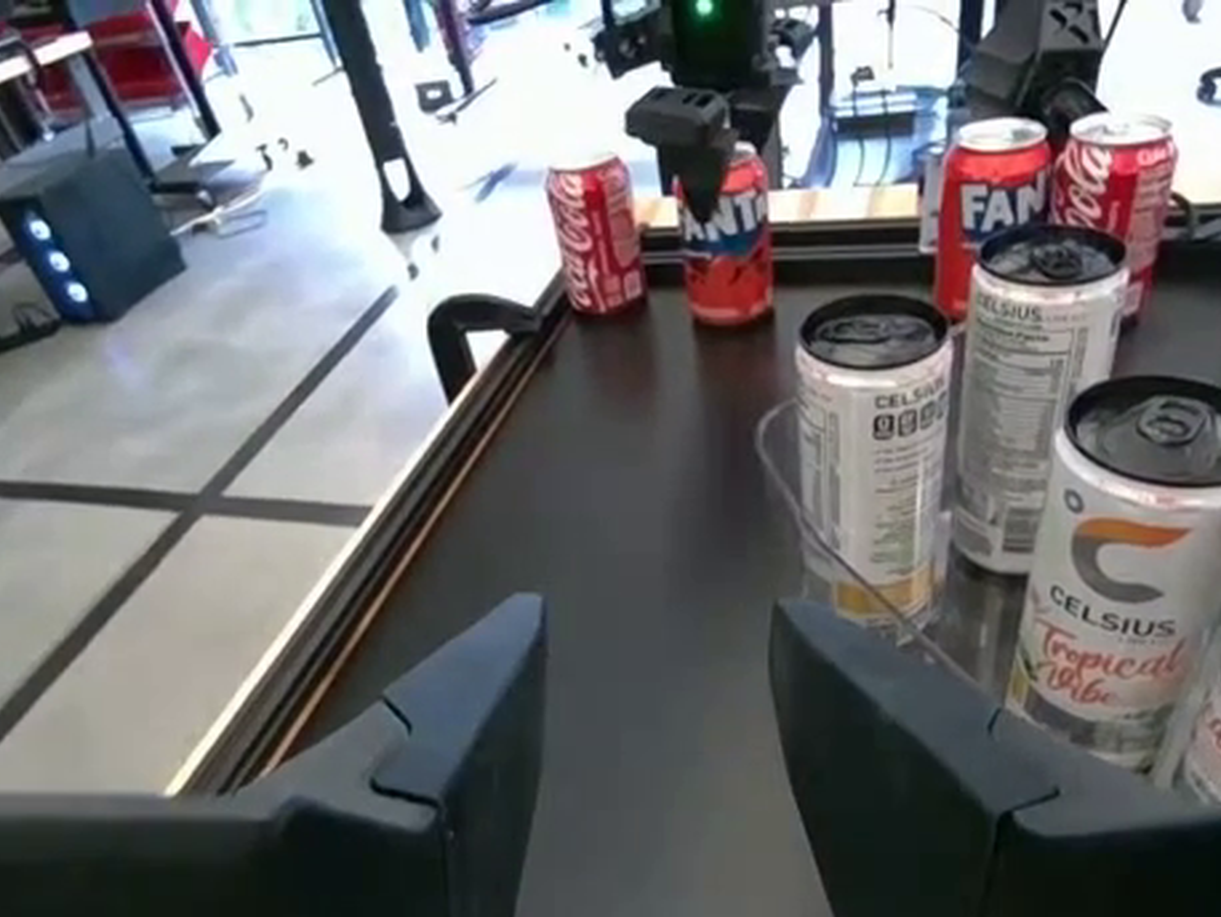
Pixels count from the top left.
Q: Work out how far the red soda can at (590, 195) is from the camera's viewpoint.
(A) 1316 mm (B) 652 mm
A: B
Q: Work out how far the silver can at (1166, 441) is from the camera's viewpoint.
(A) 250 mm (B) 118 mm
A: A
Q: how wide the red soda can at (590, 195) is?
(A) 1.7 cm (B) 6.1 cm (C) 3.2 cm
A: B
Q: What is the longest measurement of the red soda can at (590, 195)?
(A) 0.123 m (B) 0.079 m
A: A
